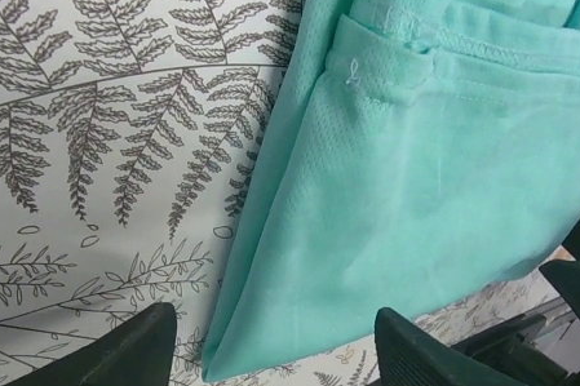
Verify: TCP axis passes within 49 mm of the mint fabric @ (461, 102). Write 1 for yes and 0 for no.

0

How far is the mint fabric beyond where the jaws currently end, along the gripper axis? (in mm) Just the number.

89

